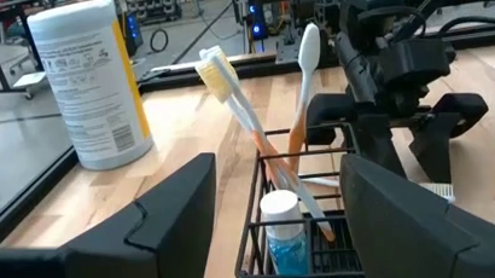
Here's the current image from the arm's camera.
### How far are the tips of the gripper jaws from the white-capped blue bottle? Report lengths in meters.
0.129 m

